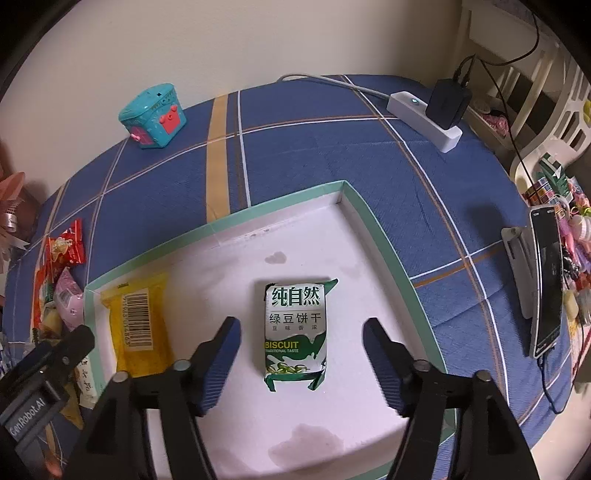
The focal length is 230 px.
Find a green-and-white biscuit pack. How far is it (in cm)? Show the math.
Location: (296, 334)
Edge pixels: (264, 335), (326, 335)
Apparent span = 326 - 264 = 62 px
True span: about 4.0 cm
Depth = focal length * true span / apparent span = 230 * 4.0 / 62 = 14.8 cm
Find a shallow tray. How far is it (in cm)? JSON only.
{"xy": [384, 240], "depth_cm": 16.4}
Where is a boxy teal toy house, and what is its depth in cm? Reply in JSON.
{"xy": [153, 116], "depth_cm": 21.9}
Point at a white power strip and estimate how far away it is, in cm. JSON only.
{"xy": [425, 120], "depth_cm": 23.0}
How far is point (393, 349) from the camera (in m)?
0.082
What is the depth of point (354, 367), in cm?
15.5
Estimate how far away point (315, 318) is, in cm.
14.5
